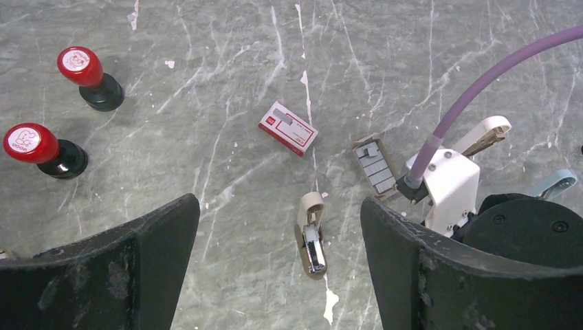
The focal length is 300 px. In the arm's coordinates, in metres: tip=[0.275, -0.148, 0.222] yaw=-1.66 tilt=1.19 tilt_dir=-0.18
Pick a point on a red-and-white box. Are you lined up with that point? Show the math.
Red-and-white box: at (282, 124)
Where the gripper would land if lowered straight down: (244, 233)
Error right in the image ≈ 0.038 m
Error up in the image ≈ 0.135 m
Image right, in the arm's axes = (cos(yaw), sin(yaw)) = (cos(-1.66), sin(-1.66)) = (-0.089, -0.996)
Image up, in the arm's axes = (-sin(yaw), cos(yaw)) = (0.996, -0.089)
Move = error right * image right + error up * image up = 0.038 * (-0.089, -0.996) + 0.135 * (0.996, -0.089) = (0.131, -0.050) m
Goal = tip + move = (0.275, -0.148) + (0.131, -0.050) = (0.406, -0.198) m
Length of the move = sqrt(0.131^2 + (-0.050)^2) = 0.140 m
Lined up (within 0.02 m)? 0.140 >= 0.02, so no
